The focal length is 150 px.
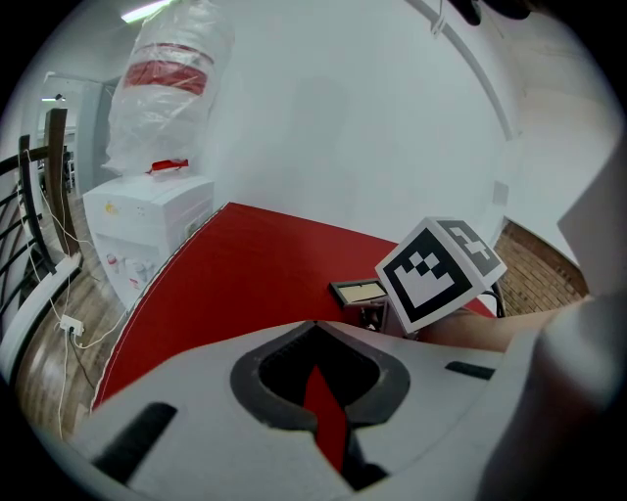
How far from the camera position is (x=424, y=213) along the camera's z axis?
2.395 feet

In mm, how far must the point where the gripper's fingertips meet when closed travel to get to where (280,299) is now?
136

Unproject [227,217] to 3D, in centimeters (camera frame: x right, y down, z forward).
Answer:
(-25.6, -9.9, 40.2)

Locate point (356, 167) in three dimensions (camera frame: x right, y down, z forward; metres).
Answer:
(0.173, -0.338, 0.543)

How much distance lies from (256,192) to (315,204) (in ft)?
0.79

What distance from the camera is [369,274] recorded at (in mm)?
391

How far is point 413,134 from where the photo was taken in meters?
0.49

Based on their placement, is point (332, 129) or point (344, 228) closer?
point (332, 129)

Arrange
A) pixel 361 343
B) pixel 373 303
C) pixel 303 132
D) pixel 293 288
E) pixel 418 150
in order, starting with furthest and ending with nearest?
pixel 418 150 → pixel 303 132 → pixel 293 288 → pixel 373 303 → pixel 361 343

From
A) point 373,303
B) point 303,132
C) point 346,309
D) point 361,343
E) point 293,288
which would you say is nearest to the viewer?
point 361,343

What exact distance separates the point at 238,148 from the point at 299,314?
1.829 ft

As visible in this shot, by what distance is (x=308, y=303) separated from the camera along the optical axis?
0.24m

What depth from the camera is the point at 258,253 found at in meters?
0.31

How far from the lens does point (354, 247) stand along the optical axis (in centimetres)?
51.9

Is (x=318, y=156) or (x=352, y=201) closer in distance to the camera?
(x=318, y=156)

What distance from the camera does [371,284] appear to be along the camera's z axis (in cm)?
33.3

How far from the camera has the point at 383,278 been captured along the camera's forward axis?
0.411 ft

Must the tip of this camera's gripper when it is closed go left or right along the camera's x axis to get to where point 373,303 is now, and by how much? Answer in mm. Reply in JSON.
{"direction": "right", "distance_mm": 67}

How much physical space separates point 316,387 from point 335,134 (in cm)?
67.8

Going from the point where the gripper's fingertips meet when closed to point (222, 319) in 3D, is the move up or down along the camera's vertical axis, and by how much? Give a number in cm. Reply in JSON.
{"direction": "down", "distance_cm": 3.7}

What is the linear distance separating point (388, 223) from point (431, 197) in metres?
0.33

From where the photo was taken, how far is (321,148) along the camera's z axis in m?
0.48

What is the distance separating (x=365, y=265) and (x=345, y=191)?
1.103ft

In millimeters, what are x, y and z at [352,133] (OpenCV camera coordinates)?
(148, -449, 469)

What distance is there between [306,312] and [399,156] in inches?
28.64

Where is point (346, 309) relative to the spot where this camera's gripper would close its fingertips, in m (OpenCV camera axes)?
(0.046, 0.044, 0.121)
